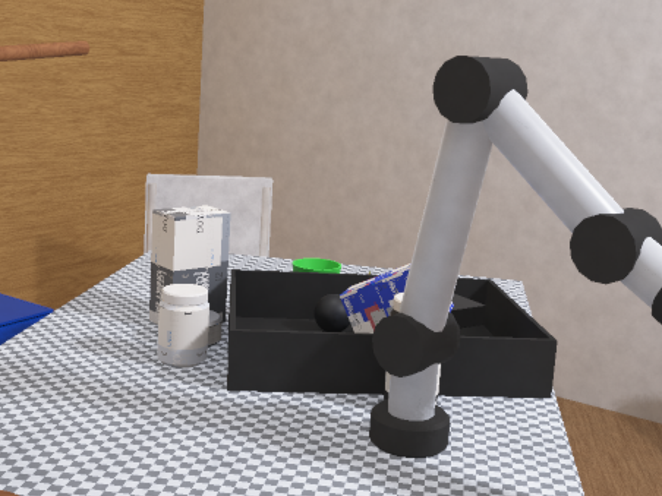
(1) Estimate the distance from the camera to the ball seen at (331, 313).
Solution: As far as I can tell, the ball seen at (331, 313) is 1.32 meters from the camera.
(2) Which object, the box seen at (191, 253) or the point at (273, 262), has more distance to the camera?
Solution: Of the pair the box seen at (191, 253) and the point at (273, 262), the one farther out is the point at (273, 262).
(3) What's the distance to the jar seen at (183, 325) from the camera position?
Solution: Along the camera's viewing axis, the jar seen at (183, 325) is 1.16 meters out.
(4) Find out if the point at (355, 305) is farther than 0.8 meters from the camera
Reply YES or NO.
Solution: YES
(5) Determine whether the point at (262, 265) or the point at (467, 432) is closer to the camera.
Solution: In this photo, of the point at (262, 265) and the point at (467, 432), the one closer to the camera is the point at (467, 432).
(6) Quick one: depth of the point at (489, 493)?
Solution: The camera is separated from the point at (489, 493) by 0.90 meters.
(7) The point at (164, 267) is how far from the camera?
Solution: The camera sees the point at (164, 267) at a depth of 1.31 meters.
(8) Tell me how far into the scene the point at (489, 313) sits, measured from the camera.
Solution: Measured from the camera, the point at (489, 313) is 1.40 meters away.
